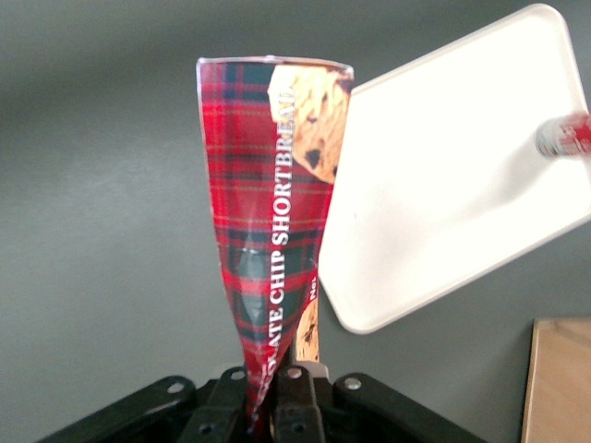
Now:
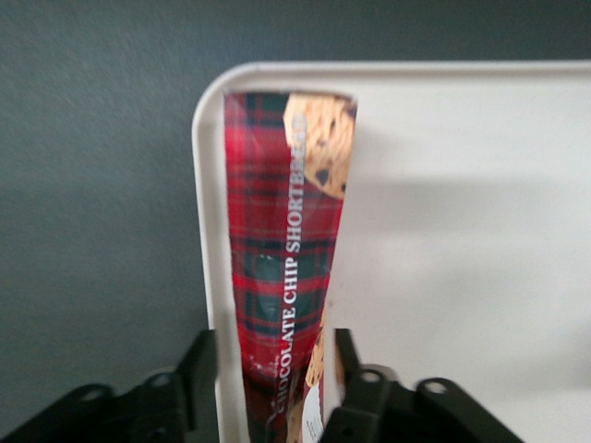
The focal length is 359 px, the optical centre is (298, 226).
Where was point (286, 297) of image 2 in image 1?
moved
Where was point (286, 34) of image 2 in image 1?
hidden
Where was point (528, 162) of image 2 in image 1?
[418, 110]
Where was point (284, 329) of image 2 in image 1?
moved
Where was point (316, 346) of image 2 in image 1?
moved
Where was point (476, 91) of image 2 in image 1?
[378, 89]
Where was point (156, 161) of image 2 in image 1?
hidden
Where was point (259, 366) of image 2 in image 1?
moved
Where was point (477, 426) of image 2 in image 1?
on the gripper
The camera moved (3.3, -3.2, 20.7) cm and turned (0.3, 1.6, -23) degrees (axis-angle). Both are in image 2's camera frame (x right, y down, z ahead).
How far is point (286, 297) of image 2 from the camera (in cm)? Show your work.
In image 1: it moved, so can't triangulate
Depth by eye ≈ 11.2 cm
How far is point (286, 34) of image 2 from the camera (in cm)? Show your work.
In image 1: hidden, so can't triangulate
Depth by eye ≈ 18.1 cm
